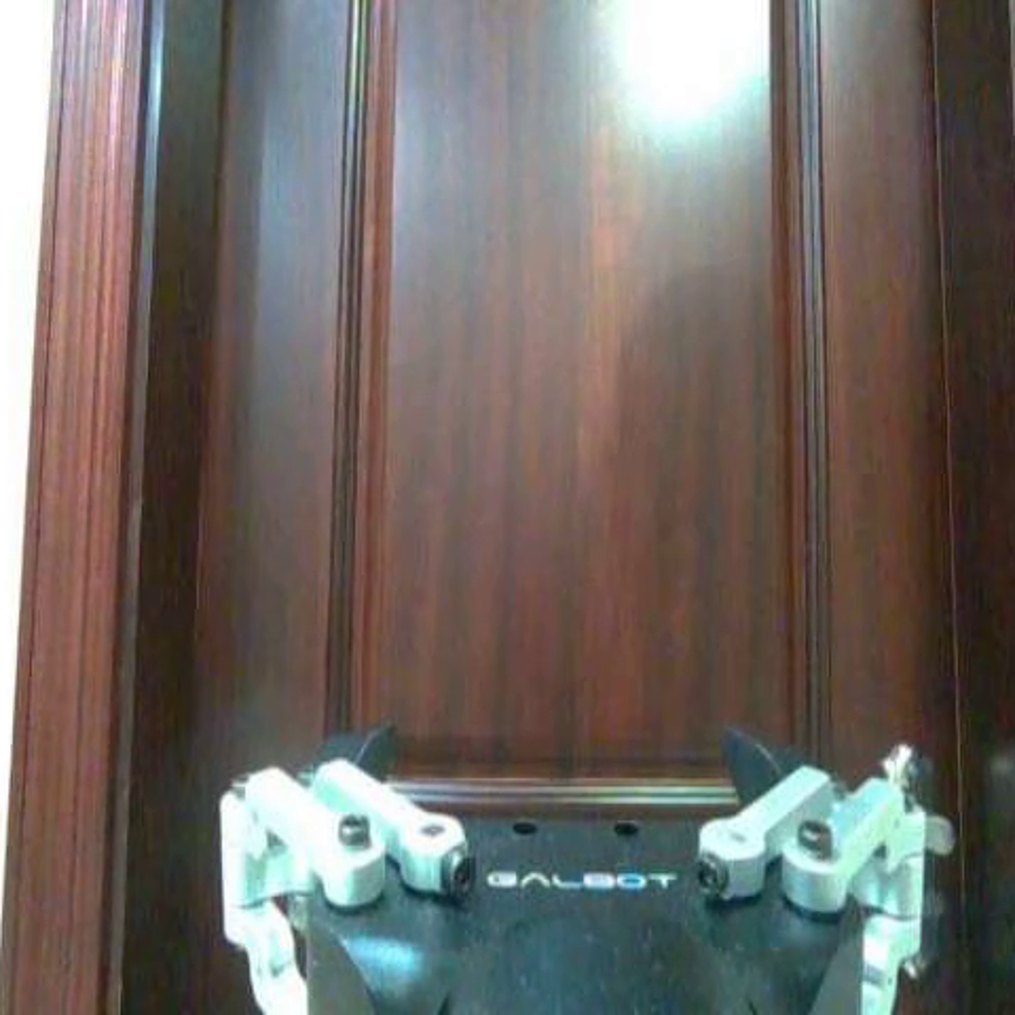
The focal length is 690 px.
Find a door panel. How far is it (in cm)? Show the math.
Position in the image: (578, 423)
Edges: (373, 383), (785, 383)
Size in pixels = 785 − 373 = 412 px
Real size ≈ 37.0 cm
Distance from the camera = focal length × real size / size in pixels = 690 × 37.0 / 412 = 62.0 cm
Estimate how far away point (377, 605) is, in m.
0.601
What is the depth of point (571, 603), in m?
0.602
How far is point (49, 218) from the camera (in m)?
0.520
